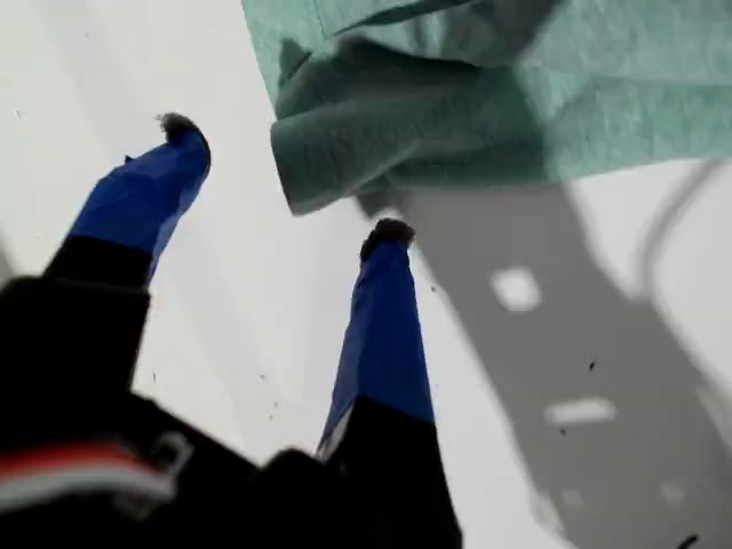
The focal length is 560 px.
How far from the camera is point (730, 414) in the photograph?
18.8cm
